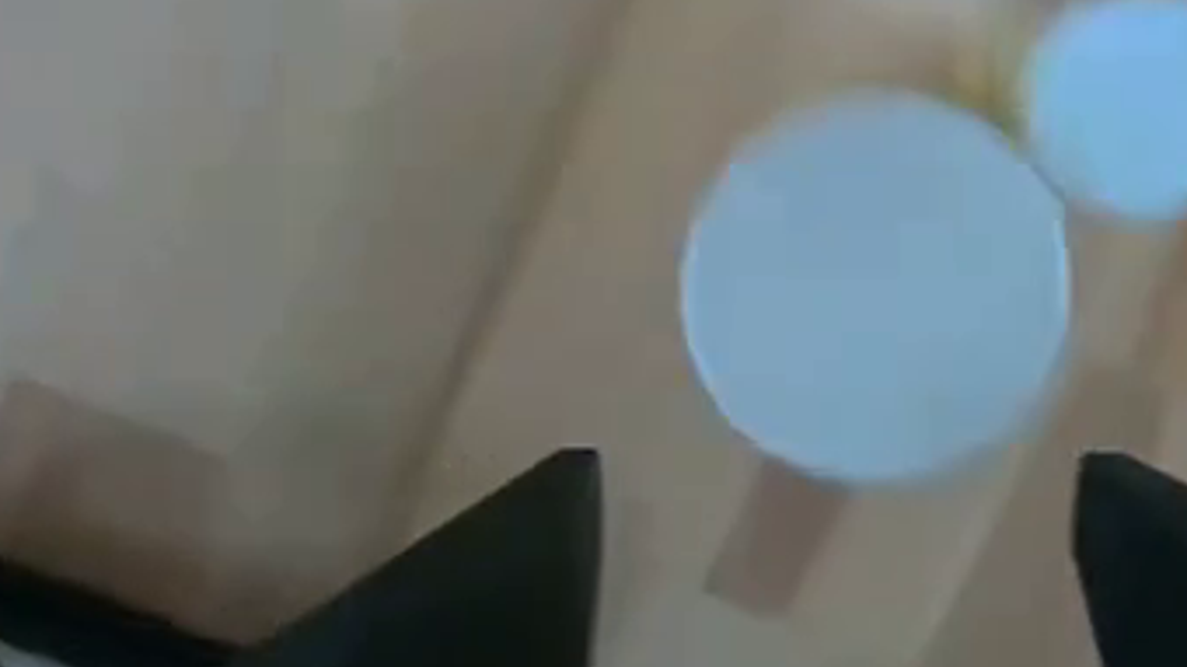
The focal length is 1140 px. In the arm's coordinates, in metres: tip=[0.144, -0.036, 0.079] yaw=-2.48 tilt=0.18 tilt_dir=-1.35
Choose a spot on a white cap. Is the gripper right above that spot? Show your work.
White cap: at (874, 256)
Where the gripper would land: (817, 439)
Gap right in the image: about 0.006 m
Gap up in the image: about 0.021 m
Image right, in the arm's axes = (cos(yaw), sin(yaw)) = (cos(-2.48), sin(-2.48)) = (-0.789, -0.614)
Image up, in the arm's axes = (-sin(yaw), cos(yaw)) = (0.614, -0.789)
Move = gap right * image right + gap up * image up = 0.006 * (-0.789, -0.614) + 0.021 * (0.614, -0.789) = (0.008, -0.020) m
Goal = tip + move = (0.144, -0.036) + (0.008, -0.020) = (0.152, -0.056) m
Distance to move = sqrt(0.008^2 + (-0.020)^2) = 0.022 m
Lined up (within 0.02 m)? 0.022 >= 0.02, so no
